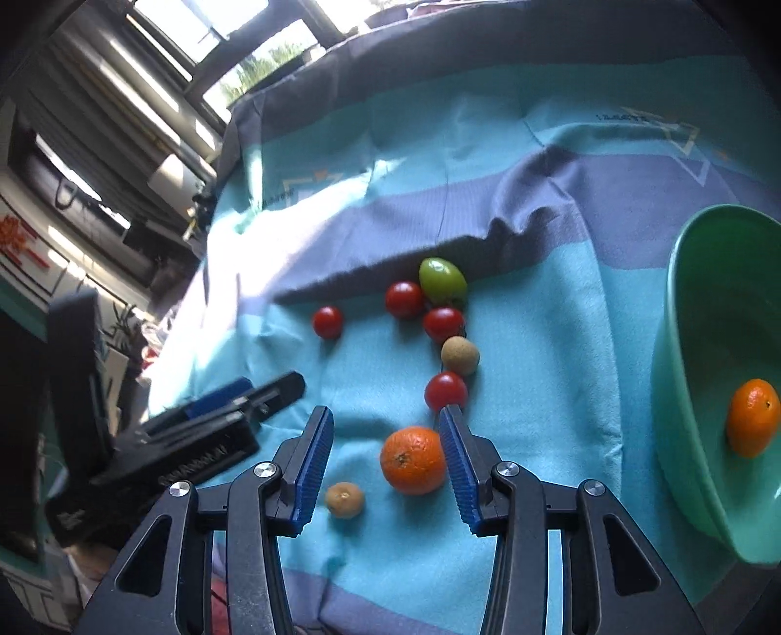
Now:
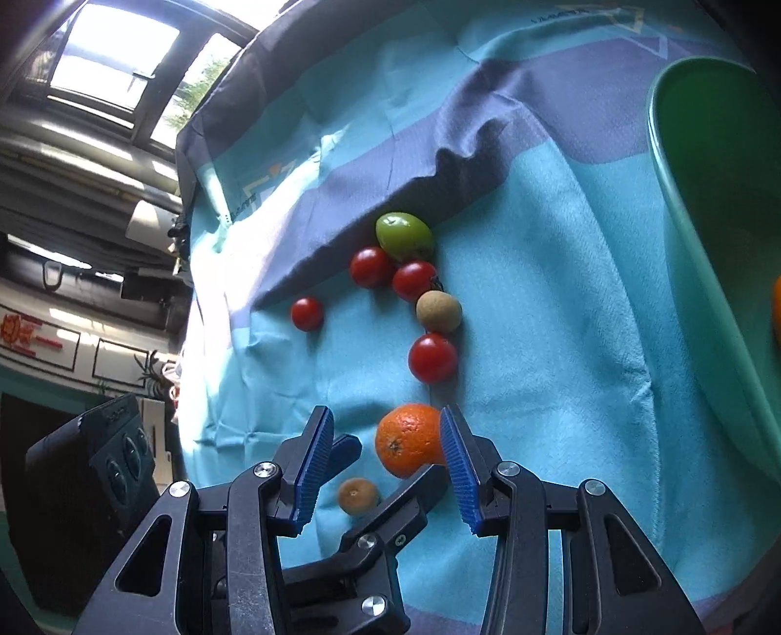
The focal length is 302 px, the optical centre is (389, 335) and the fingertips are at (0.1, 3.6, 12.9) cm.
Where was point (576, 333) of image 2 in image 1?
[569, 400]
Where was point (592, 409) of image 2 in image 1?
[570, 460]
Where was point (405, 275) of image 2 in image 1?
[437, 317]
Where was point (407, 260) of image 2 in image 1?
[441, 304]
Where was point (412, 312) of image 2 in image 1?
[433, 350]
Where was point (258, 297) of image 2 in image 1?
[281, 292]
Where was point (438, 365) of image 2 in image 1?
[450, 400]
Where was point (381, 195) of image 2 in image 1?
[430, 239]
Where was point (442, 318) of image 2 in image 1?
[465, 362]
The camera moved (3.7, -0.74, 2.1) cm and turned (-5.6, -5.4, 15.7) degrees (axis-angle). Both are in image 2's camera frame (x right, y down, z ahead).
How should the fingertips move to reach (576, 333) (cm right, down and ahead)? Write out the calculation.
Match in image 1: (569, 400)
Lens distortion: too large to triangulate
Estimated depth ≈ 12.3 cm
Right of the camera ≈ 8.9 cm
Down from the camera ≈ -0.1 cm
From the fingertips = (right, down, depth) - fingertips = (8.9, -0.1, 12.3) - (0.1, 3.6, 12.9) = (8.8, -3.7, -0.6) cm
Between the fingers? no
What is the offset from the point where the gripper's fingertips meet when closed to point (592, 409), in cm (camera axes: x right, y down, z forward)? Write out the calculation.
Match in image 1: (570, 460)
Lens distortion: too large to triangulate
Estimated depth ≈ 11.1 cm
Right of the camera ≈ 9.2 cm
Down from the camera ≈ 3.3 cm
From the fingertips = (right, down, depth) - fingertips = (9.2, 3.3, 11.1) - (0.1, 3.6, 12.9) = (9.1, -0.3, -1.8) cm
Between the fingers? no
